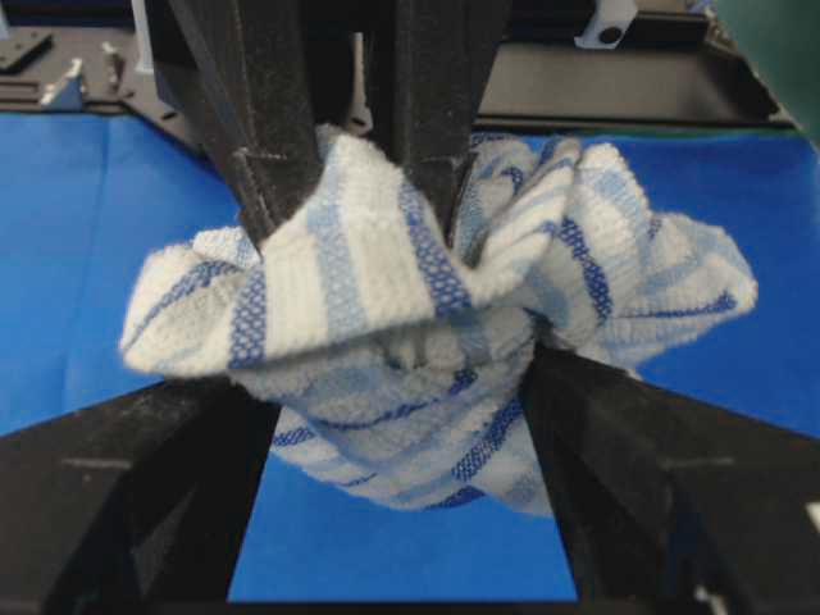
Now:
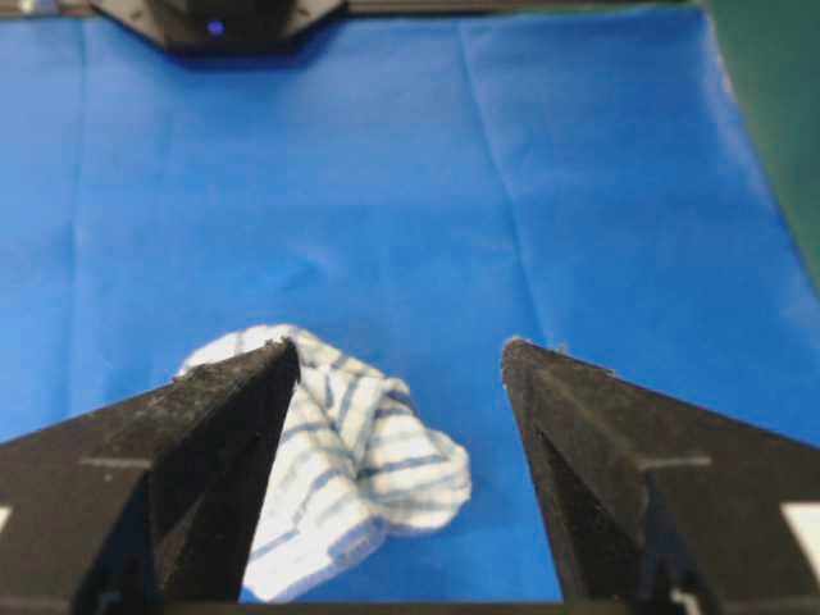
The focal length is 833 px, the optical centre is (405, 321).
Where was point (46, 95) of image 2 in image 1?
[55, 199]
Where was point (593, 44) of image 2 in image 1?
[687, 169]
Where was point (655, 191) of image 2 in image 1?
[771, 351]
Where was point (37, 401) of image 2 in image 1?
out of view
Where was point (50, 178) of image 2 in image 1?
[46, 300]
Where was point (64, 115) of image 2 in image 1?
[73, 225]
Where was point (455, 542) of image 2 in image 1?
out of view
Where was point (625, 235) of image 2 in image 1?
[738, 406]
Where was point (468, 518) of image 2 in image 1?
out of view
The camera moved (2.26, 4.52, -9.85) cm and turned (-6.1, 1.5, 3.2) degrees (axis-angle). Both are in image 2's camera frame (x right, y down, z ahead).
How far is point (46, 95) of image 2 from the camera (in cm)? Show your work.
Same point in image 1: (55, 199)
Lens distortion: small
Corrected for the turn = (55, 199) rotated by (6.1, -1.5, -3.2) degrees = (12, 126)
Disparity in x = 12 - 46 = -34 px
Pixels from centre = 12 - 405 = -393 px
Depth = (focal length × move right - pixels from centre × move ahead) / disparity = (833 × 2.26 - (-393) × (-9.85)) / (-34) = (1882.58 - 3871.05) / (-34) = -1988.47 / (-34) = 58.5 cm
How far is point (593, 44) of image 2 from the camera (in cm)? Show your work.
Same point in image 1: (687, 169)
Lens distortion: small
Corrected for the turn = (687, 169) rotated by (6.1, -1.5, -3.2) degrees = (658, 62)
Disparity in x = 658 - 593 = 65 px
Pixels from centre = 658 - 405 = 253 px
Depth = (focal length × move right - pixels from centre × move ahead) / disparity = (833 × 2.26 - 253 × (-9.85)) / 65 = (1882.58 - (-2492.05)) / 65 = 4374.63 / 65 = 67.3 cm
